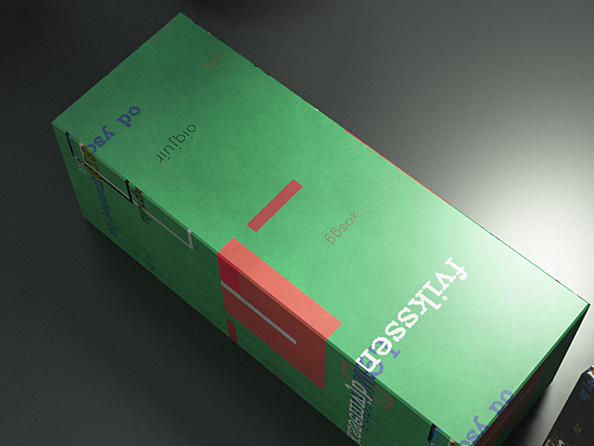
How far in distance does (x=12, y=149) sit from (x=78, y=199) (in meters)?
0.052

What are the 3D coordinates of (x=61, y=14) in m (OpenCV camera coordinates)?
(-0.113, -0.099, 0.549)

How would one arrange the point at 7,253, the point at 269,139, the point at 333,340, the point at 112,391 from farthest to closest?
the point at 7,253 > the point at 112,391 > the point at 269,139 > the point at 333,340

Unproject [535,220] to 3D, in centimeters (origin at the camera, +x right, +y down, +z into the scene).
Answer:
(10.2, -0.1, 49.2)

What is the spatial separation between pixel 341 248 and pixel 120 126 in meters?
0.096

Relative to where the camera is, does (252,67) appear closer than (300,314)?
No

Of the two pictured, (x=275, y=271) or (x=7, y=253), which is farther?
(x=7, y=253)

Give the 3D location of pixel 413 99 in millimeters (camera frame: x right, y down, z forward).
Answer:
(53, -56, 523)

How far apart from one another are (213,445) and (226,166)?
0.109 meters

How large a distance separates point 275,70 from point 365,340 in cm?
18.5

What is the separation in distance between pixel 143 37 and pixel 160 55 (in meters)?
0.101

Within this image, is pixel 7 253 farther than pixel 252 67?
Yes

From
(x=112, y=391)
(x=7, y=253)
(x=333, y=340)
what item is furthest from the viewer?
(x=7, y=253)

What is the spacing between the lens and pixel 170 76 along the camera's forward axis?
44.0cm

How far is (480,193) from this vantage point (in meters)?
0.498

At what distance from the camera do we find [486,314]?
0.390 m

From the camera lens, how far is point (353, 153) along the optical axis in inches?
16.63

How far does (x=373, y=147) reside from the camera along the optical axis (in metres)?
0.511

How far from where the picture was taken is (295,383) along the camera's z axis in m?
0.445

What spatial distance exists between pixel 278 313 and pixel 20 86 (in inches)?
7.86

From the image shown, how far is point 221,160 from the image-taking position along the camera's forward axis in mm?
421

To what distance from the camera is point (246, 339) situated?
0.451 m

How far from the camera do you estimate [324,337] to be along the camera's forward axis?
0.387 m
